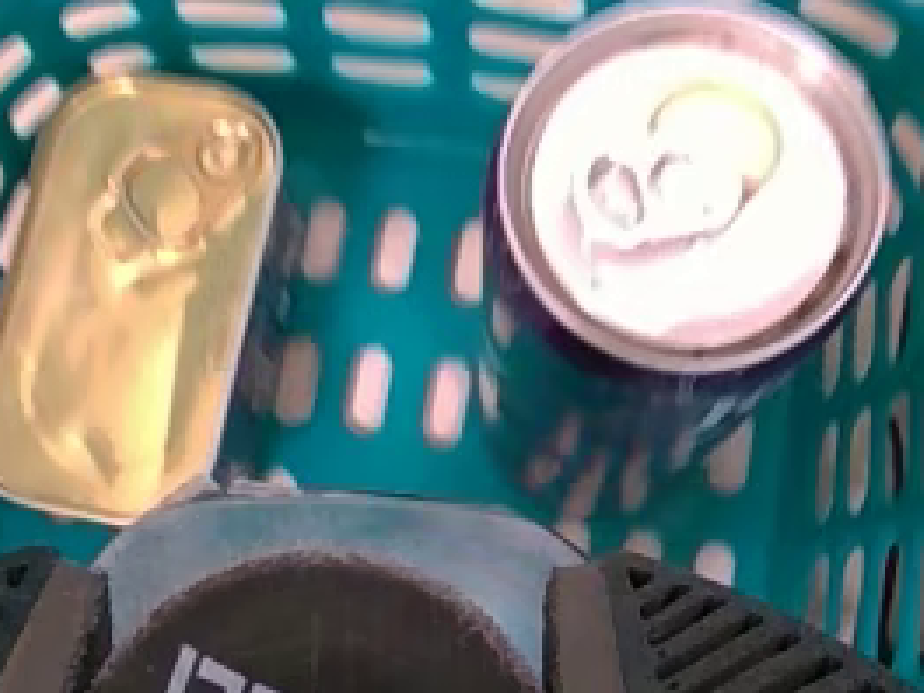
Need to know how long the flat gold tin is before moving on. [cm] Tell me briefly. Around 10.3 centimetres, longest side.
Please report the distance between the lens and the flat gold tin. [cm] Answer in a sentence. The depth is 30.1 centimetres.
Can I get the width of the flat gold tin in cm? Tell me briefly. About 6.2 centimetres, judging by the image.
